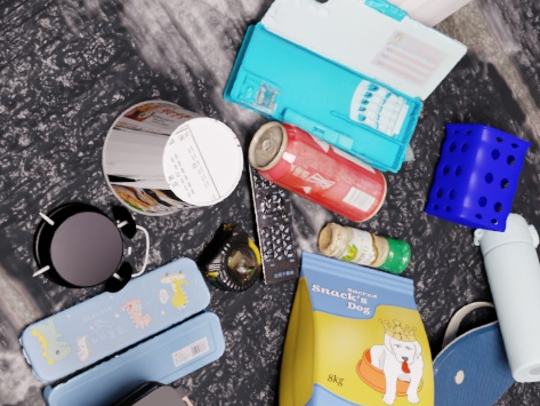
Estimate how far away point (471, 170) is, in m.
1.24
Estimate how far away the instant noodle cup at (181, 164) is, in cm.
107.0
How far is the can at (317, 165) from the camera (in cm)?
116.7
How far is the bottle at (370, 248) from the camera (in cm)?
123.4
